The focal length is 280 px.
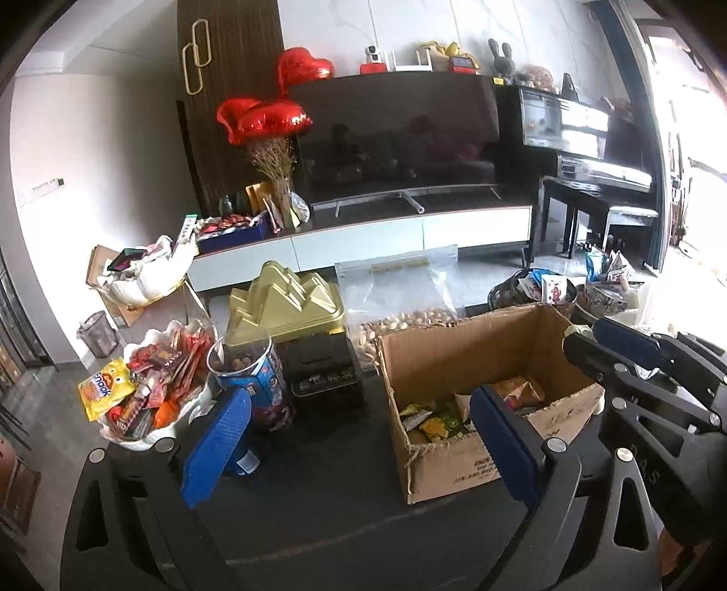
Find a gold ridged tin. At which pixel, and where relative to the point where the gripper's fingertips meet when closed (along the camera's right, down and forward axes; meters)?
(286,303), offset (-0.114, -0.044, 0.296)

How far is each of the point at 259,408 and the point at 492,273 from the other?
1455 millimetres

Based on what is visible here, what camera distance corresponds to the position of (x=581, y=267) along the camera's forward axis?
1.399m

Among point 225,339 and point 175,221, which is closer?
point 225,339

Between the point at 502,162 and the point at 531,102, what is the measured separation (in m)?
0.459

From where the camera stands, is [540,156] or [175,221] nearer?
[540,156]

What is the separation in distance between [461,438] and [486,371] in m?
0.201

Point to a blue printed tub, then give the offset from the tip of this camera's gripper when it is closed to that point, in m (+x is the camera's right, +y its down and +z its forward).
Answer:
[255,382], offset (-0.131, 0.057, 0.193)

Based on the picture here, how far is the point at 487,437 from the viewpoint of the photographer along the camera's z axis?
0.309 ft

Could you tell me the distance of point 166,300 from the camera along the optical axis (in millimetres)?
1858

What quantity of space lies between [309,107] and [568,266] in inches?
71.41

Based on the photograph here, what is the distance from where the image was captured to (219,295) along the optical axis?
1446 mm

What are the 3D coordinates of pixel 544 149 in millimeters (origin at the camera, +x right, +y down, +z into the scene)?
(955, -826, 1034)

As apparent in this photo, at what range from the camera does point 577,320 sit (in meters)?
0.465

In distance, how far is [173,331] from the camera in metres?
0.461

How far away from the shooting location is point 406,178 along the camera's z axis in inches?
57.17

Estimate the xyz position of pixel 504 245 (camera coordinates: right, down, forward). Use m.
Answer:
(0.813, -0.359, 1.395)

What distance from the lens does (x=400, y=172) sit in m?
1.428

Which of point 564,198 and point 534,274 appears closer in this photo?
point 534,274

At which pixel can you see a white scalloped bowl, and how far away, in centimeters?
[136,439], 25.8 centimeters
